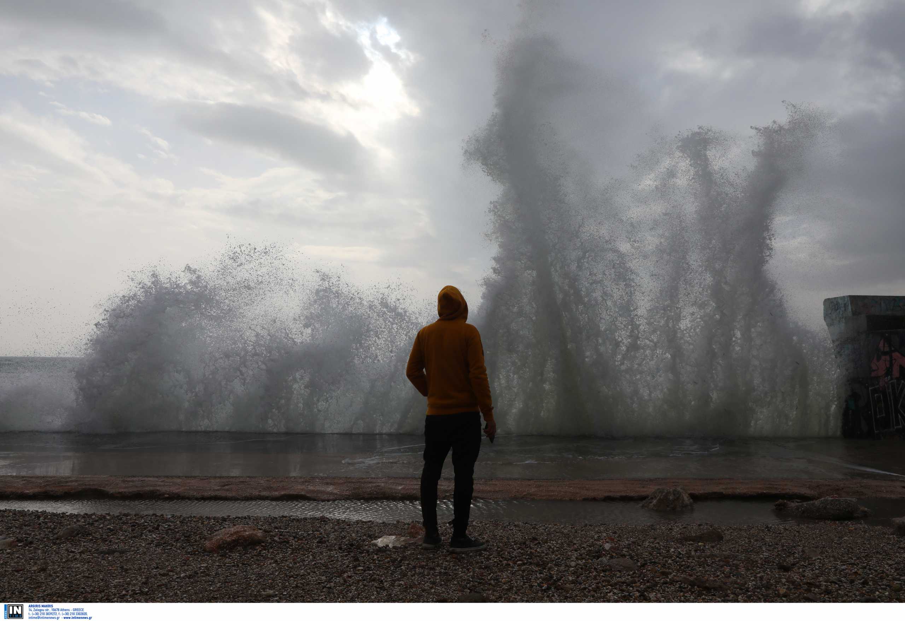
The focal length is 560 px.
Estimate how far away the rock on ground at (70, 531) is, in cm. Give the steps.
Opposite edges: (56, 534), (85, 528)
Physical size ≈ 20.9 cm
Size in the image = √((85 − 56)² + (534 − 528)²) = 30 px
Distance = focal length × physical size / size in the image = 560 × 20.9 / 30 = 390.1 cm
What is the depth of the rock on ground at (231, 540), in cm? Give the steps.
Opposite edges: (204, 545), (264, 533)
Physical size ≈ 38.6 cm
Size in the image = √((264 − 204)² + (545 − 533)²) = 61 px
Distance = focal length × physical size / size in the image = 560 × 38.6 / 61 = 354.4 cm
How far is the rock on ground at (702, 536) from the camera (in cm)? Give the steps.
Opposite edges: (681, 537), (723, 534)
Physical size ≈ 28.4 cm
Size in the image = √((723 − 681)² + (537 − 534)²) = 42 px
Distance = focal length × physical size / size in the image = 560 × 28.4 / 42 = 378.7 cm
